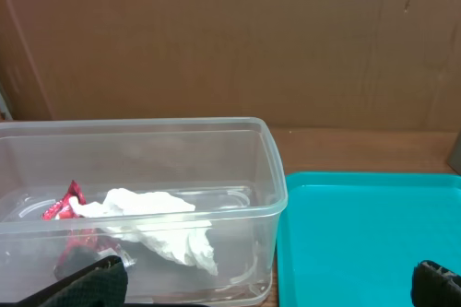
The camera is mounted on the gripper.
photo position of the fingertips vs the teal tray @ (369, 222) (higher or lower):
lower
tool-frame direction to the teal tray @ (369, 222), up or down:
down
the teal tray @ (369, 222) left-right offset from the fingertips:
right: 12.0 cm
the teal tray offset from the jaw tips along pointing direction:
23.0 cm
